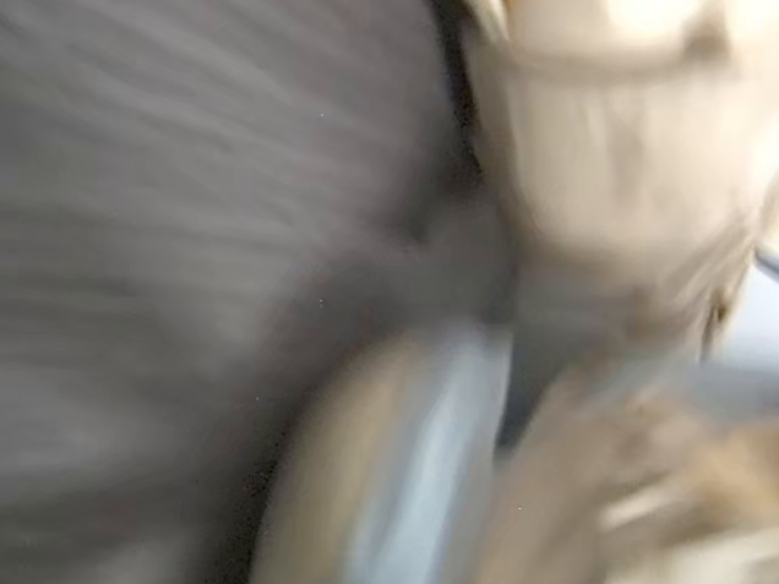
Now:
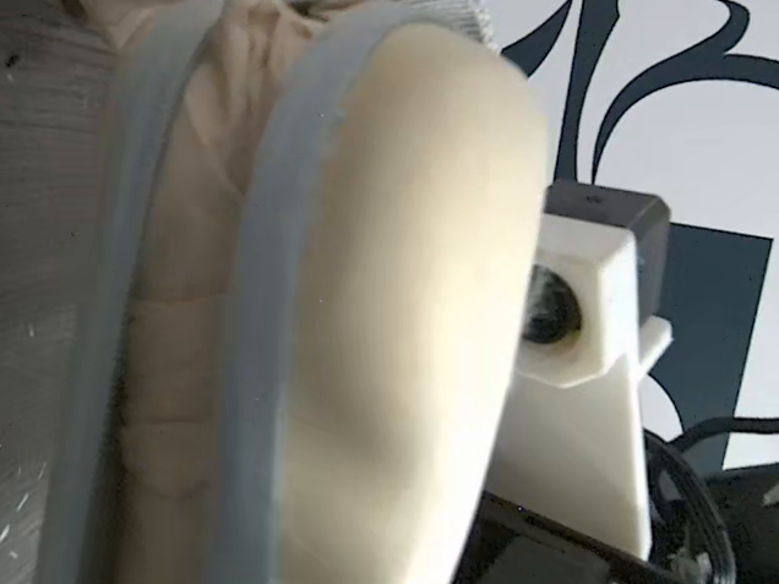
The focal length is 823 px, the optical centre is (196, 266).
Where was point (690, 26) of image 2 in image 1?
out of view
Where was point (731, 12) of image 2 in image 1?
out of view
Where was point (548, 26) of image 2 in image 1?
out of view
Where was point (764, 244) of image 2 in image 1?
out of view
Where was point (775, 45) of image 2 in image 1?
out of view
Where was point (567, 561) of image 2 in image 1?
out of view
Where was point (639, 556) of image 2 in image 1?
out of view
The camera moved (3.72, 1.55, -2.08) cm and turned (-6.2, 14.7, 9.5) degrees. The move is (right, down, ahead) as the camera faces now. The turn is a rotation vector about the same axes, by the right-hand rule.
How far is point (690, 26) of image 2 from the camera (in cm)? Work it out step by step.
In image 1: out of view, so can't triangulate
Depth by eye: about 64.4 cm
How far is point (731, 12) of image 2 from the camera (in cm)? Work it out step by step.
In image 1: out of view, so can't triangulate
Depth by eye: about 63.3 cm
